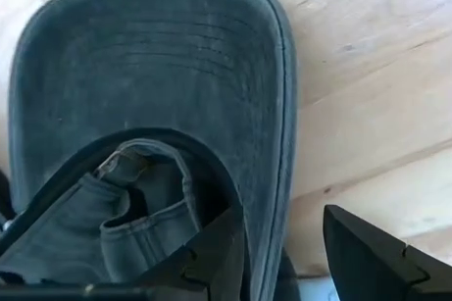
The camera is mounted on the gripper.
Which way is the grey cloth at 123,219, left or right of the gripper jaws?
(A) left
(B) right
(A) left
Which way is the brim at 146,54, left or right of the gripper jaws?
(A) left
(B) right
(A) left
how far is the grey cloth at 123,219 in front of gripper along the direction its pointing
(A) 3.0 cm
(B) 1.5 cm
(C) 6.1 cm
(C) 6.1 cm
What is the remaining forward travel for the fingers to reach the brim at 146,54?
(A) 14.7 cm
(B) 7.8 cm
(B) 7.8 cm
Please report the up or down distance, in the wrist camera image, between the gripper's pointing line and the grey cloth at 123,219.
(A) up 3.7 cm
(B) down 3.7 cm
(B) down 3.7 cm
